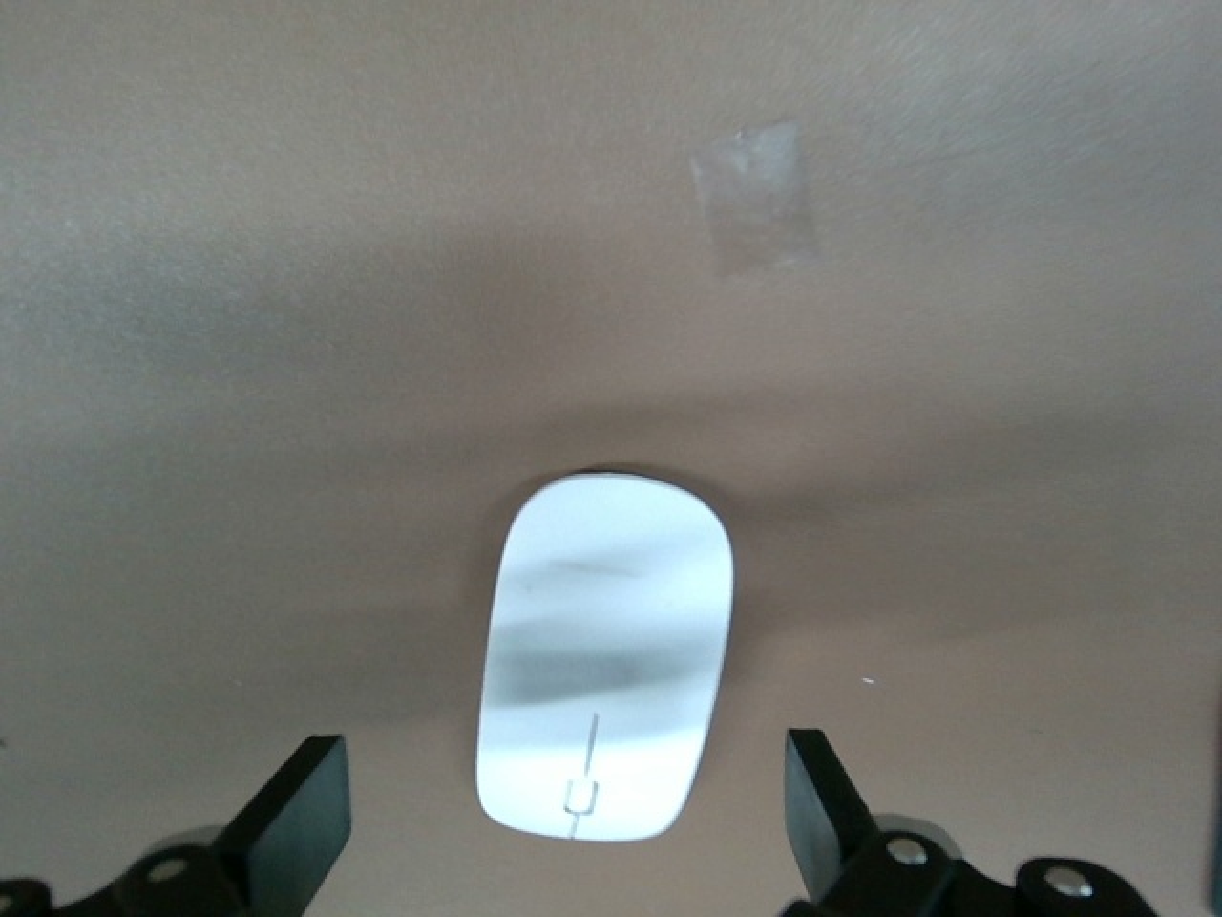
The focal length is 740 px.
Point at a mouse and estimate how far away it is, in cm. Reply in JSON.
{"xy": [613, 597], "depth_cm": 18.7}
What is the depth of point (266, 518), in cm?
19.0
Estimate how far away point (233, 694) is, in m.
0.207
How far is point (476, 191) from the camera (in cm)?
16.5
